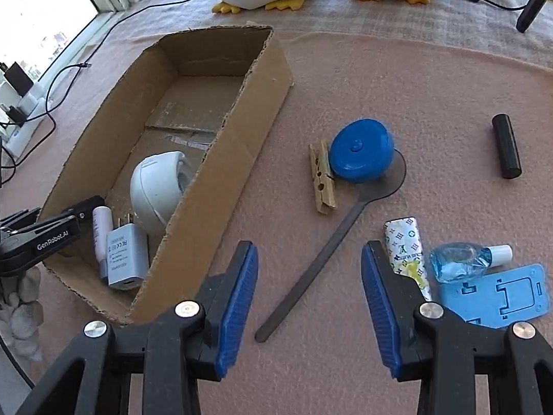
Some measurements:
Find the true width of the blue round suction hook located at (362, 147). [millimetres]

49 millimetres

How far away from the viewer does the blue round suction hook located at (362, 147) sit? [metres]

0.226 metres

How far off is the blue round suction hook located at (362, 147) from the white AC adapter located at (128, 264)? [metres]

0.198 metres

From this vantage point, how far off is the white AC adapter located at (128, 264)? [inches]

8.2 inches

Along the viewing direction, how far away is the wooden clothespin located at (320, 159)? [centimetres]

23.8 centimetres

